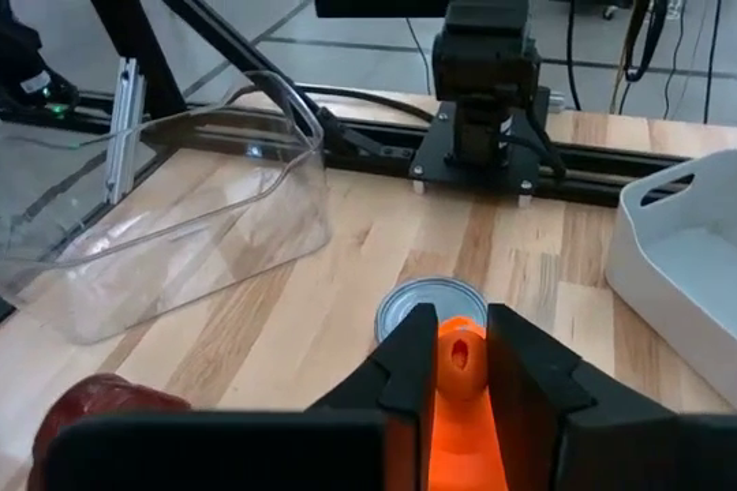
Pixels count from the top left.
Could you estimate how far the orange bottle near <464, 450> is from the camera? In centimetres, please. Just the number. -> 10.6
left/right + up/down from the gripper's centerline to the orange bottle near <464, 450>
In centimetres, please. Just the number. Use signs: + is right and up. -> 0.1, -2.7
